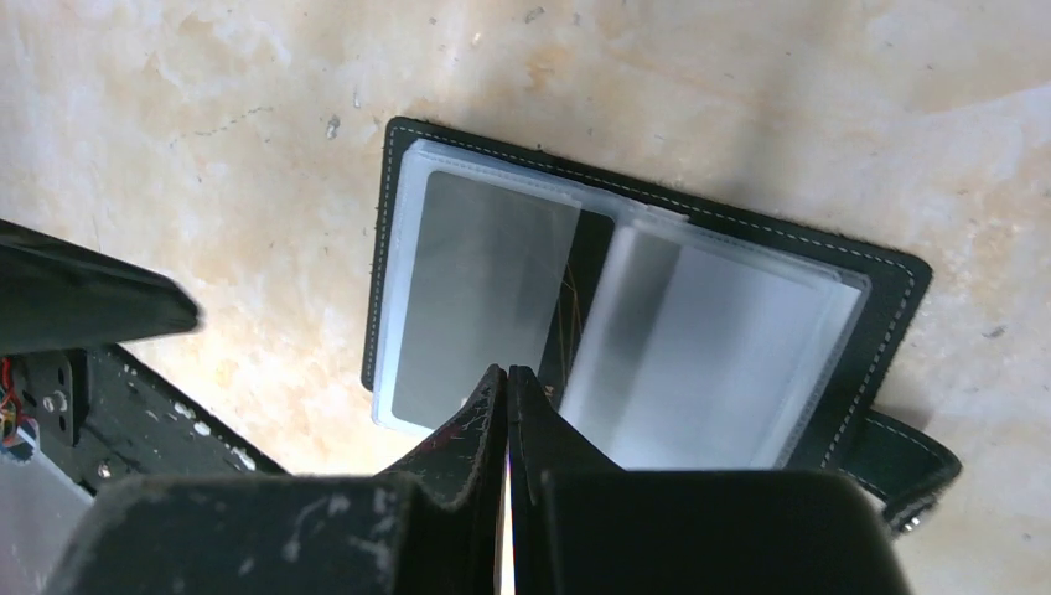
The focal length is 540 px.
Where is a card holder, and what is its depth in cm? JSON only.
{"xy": [702, 319], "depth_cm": 14.9}
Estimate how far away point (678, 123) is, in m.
0.14
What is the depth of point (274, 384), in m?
0.25
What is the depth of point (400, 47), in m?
0.17
